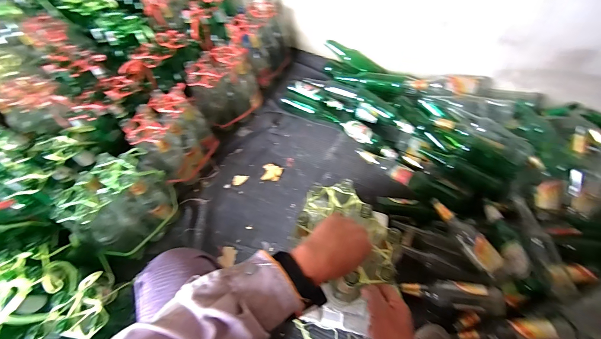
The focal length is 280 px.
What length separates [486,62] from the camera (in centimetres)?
94.2

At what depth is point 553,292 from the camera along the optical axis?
0.750 metres

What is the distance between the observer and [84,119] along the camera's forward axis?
90.4 cm

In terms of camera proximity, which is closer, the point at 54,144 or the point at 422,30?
the point at 54,144

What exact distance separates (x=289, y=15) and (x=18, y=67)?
1.058 m

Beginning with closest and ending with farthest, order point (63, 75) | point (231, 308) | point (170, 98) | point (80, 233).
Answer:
1. point (231, 308)
2. point (80, 233)
3. point (170, 98)
4. point (63, 75)

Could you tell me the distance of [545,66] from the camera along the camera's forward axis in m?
0.853

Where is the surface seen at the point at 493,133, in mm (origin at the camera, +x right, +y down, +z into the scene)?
(626, -116, 904)

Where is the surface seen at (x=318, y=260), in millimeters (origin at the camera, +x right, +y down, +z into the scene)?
(24, 125, 380)

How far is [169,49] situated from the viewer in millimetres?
1074

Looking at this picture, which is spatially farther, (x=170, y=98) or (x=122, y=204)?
(x=170, y=98)

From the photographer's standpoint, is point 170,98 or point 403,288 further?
point 170,98

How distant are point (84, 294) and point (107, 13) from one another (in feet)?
3.623

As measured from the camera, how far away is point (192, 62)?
99.4 cm

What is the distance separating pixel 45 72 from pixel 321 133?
1.082 m

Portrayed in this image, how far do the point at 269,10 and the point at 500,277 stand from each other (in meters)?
1.214

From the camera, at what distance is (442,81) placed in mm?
990

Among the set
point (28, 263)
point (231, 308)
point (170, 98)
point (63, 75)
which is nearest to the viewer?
point (231, 308)

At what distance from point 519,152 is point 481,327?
516 millimetres

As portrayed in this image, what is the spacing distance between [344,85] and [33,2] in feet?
4.951

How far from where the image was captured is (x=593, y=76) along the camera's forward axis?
811 millimetres

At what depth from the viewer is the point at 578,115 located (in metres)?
0.902

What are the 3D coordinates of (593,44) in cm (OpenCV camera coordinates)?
(79.3, -33.9, 75.3)
